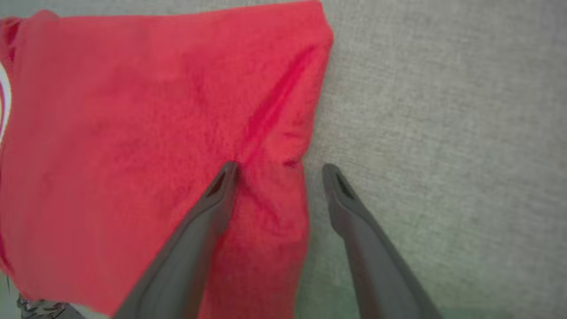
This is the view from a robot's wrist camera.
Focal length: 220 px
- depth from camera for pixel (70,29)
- ~5.3 inches.
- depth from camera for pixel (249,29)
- ~4.3 inches.
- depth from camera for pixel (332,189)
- ~3.5 inches.
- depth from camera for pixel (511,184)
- ~3.3 inches.
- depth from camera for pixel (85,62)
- ~5.1 inches.
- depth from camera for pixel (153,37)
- ~4.8 inches.
